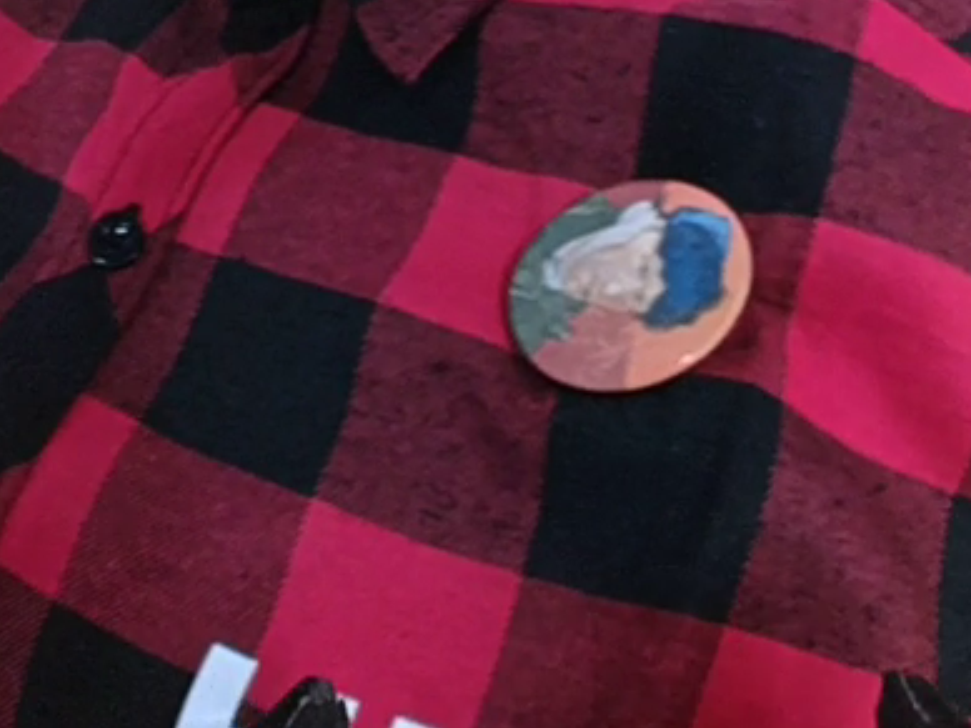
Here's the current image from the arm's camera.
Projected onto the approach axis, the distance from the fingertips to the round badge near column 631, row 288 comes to 0.069 m.
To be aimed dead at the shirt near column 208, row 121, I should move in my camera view up.
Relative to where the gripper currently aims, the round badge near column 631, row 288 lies 0.003 m to the right and 0.025 m up.
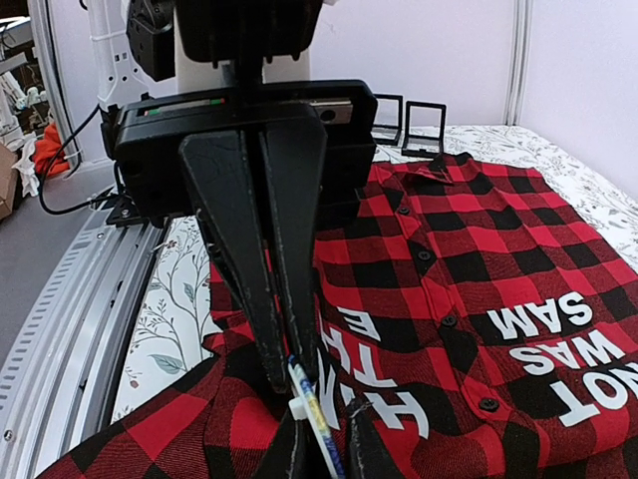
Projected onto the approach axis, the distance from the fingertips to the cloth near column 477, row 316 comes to 0.136 m.
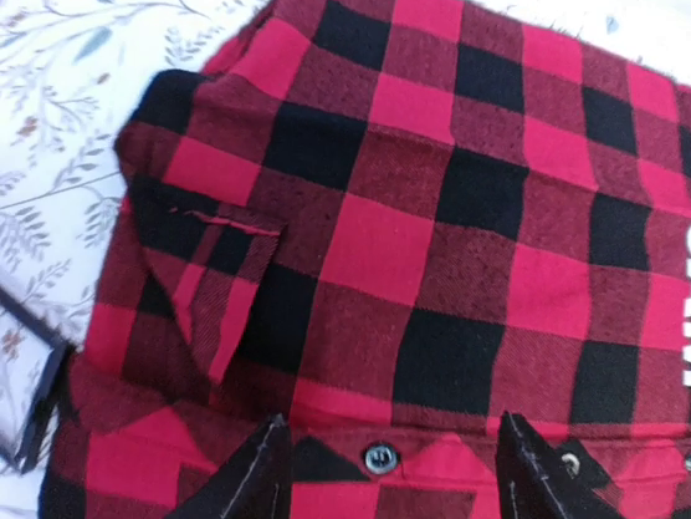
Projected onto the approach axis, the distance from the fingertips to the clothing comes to 0.104 m.
